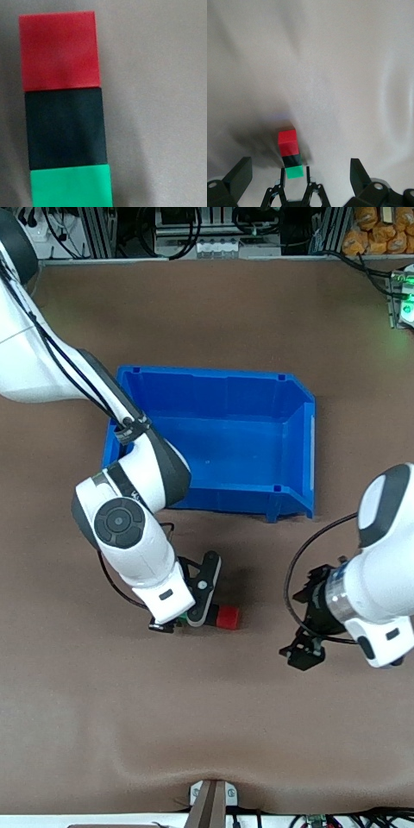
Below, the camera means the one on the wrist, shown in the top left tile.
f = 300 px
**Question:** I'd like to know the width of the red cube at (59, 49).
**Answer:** ~32mm

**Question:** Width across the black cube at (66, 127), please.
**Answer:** ~33mm

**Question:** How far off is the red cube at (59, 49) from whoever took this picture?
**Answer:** ~125mm

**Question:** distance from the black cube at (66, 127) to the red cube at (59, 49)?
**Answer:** ~33mm

